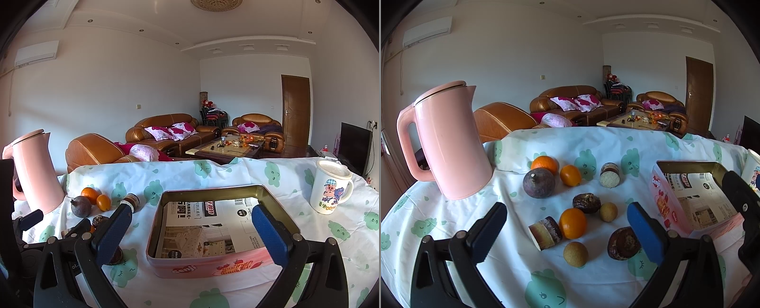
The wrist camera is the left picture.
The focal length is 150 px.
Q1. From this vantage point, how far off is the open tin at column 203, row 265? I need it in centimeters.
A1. about 13 centimeters

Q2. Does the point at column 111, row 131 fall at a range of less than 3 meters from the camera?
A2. yes

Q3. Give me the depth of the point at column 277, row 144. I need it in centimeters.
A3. about 288 centimeters

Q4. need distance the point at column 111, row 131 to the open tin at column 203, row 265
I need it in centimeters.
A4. about 267 centimeters

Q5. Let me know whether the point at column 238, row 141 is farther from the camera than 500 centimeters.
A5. no

